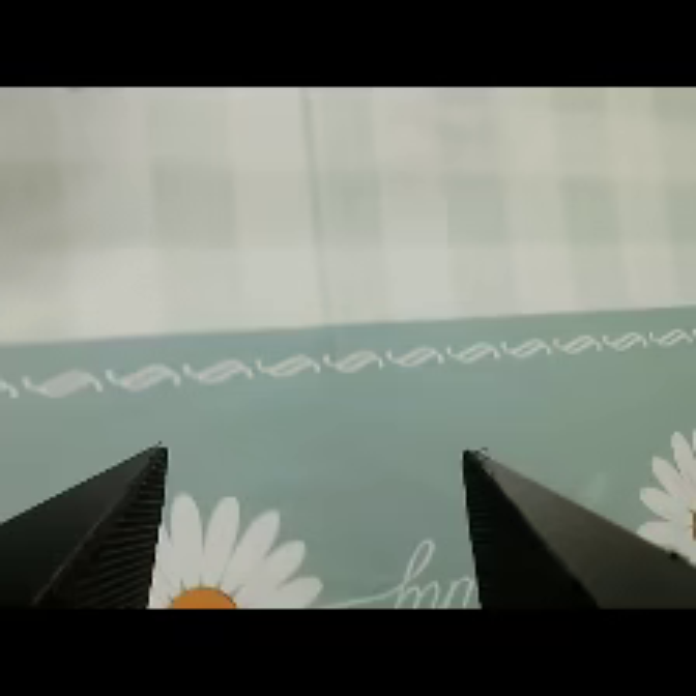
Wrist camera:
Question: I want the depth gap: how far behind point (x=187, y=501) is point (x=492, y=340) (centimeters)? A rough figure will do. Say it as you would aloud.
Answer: seven centimetres

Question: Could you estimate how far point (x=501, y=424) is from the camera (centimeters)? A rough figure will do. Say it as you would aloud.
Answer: forty centimetres

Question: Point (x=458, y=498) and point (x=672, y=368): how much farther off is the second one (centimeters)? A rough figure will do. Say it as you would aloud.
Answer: six centimetres

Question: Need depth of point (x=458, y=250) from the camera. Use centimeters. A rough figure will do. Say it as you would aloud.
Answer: forty centimetres

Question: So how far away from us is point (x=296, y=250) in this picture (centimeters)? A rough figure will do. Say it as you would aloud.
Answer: thirty-six centimetres

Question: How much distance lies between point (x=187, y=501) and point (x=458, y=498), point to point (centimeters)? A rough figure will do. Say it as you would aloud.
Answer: fourteen centimetres

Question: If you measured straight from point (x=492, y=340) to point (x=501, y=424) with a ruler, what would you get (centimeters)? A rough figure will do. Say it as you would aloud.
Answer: five centimetres

